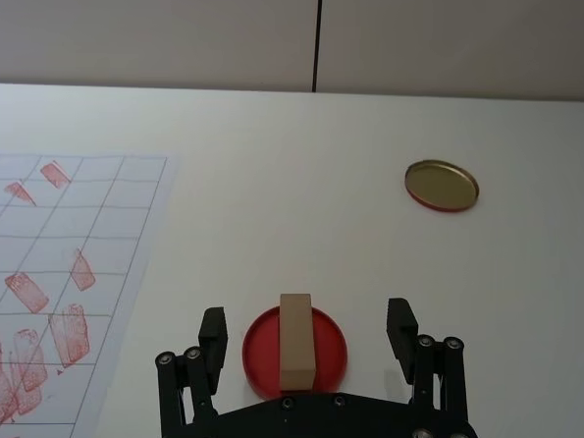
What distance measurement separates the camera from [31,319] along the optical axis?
10.03 inches

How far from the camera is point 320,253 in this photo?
300 millimetres

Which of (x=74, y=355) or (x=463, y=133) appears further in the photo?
(x=463, y=133)

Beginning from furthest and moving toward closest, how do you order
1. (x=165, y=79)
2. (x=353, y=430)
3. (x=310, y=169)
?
(x=165, y=79)
(x=310, y=169)
(x=353, y=430)

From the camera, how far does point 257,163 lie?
368 mm

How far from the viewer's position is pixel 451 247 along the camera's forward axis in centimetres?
30.9

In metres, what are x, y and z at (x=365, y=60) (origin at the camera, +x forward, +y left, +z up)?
(0.439, -0.084, 0.182)

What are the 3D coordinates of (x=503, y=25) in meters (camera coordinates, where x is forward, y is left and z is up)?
(0.411, -0.229, 0.210)

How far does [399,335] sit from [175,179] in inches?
10.06

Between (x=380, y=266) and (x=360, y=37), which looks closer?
(x=380, y=266)

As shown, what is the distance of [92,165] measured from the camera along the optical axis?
1.171 ft

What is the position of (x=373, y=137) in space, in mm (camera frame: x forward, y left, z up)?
(402, -85, 85)

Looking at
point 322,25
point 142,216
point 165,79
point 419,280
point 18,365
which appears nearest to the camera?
point 18,365

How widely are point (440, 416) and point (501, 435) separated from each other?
0.501 ft

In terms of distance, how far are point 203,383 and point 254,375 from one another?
10.0cm

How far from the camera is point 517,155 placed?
392 millimetres

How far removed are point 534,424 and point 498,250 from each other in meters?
0.130

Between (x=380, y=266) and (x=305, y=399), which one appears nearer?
(x=305, y=399)

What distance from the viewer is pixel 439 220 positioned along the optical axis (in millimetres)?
328

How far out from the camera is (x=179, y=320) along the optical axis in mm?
259

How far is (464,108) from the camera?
44.7cm

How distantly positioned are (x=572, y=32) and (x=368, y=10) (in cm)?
23.1

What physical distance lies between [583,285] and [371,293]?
164mm
